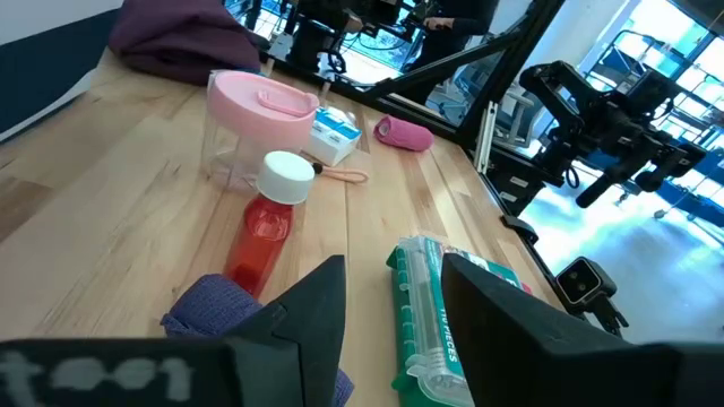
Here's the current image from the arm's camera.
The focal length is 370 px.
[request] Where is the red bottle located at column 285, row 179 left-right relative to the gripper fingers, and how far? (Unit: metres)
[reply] It's 0.054 m to the left.
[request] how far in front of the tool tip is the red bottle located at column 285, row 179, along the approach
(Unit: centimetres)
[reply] Approximately 9.9 cm.
